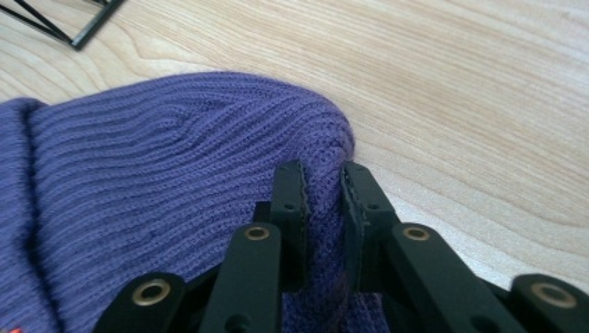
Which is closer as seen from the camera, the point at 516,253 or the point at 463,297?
the point at 463,297

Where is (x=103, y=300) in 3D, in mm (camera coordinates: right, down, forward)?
(-65, 46, 102)

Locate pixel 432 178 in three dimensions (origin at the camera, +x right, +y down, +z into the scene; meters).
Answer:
(0.058, 0.005, 0.125)

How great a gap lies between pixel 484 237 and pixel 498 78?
0.240ft

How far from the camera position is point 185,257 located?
0.354 feet

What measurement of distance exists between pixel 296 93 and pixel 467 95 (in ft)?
0.25

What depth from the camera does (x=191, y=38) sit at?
0.561 feet

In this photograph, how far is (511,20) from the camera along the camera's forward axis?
0.14 metres

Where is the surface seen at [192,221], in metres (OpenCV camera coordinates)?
(-0.038, 0.021, 0.114)

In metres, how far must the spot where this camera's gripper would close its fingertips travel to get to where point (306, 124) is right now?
0.02

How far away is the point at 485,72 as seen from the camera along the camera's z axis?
0.14 metres

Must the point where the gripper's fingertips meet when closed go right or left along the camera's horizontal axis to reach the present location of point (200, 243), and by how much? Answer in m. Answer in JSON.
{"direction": "left", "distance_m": 0.043}

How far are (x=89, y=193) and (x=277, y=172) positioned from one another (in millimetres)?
87

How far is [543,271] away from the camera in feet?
0.35

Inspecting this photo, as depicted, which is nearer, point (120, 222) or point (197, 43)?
point (120, 222)

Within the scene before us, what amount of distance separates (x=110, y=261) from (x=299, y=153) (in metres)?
0.08

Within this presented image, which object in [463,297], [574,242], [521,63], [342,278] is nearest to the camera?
[463,297]

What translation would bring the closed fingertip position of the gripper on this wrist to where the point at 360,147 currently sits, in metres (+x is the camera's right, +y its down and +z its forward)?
(0.021, -0.015, 0.022)

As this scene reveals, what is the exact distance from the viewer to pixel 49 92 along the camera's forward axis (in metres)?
0.17

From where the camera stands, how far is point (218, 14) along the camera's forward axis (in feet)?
0.57

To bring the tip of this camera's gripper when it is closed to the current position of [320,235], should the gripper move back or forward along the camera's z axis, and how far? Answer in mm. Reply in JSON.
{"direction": "back", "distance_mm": 22}

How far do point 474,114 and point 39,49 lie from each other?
0.818 ft

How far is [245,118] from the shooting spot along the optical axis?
0.432 feet

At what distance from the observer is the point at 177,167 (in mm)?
130

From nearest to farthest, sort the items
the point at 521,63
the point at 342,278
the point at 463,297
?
the point at 463,297 → the point at 342,278 → the point at 521,63

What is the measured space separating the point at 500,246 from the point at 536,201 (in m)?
0.02
